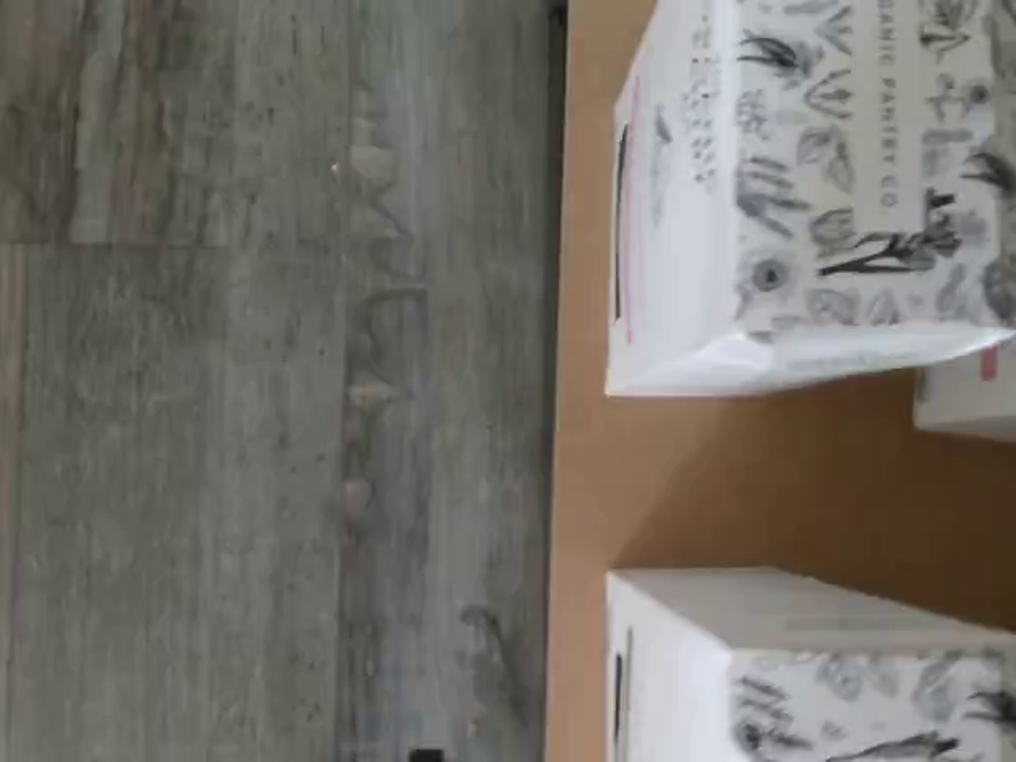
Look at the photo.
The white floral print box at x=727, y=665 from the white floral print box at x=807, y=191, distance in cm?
approx 10.1 cm
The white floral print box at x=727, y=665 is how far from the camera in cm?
Estimated at 19.8 cm.
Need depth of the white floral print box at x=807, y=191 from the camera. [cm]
I'd estimate 20.5 cm.
